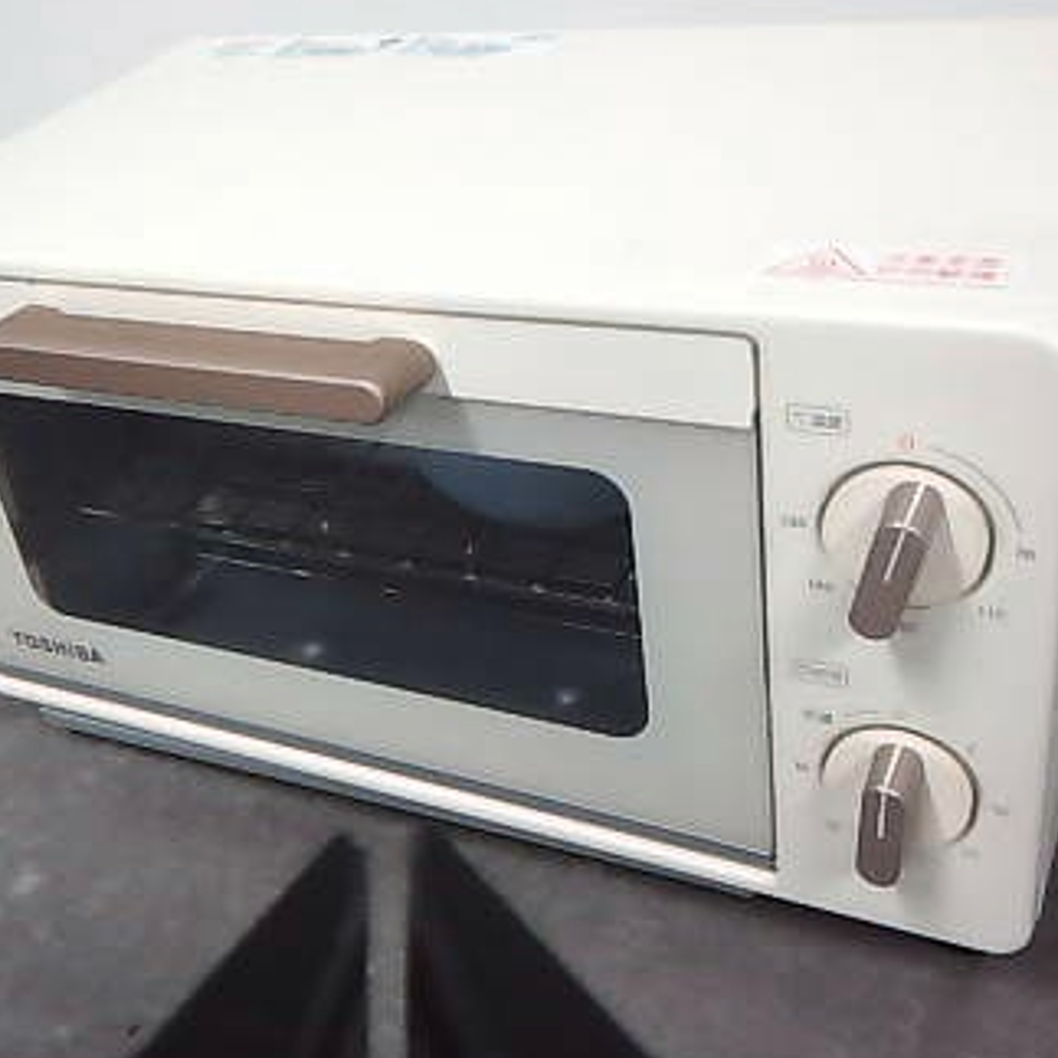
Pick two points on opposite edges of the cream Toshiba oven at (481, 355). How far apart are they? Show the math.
Real span: about 26.8 cm
Edge pixels: (437, 813), (513, 34)
Span in pixels = sqrt((513 - 437)^2 + (813 - 34)^2) = 783 px
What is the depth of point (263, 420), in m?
0.417
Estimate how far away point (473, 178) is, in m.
0.410
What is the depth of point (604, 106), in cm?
44.2
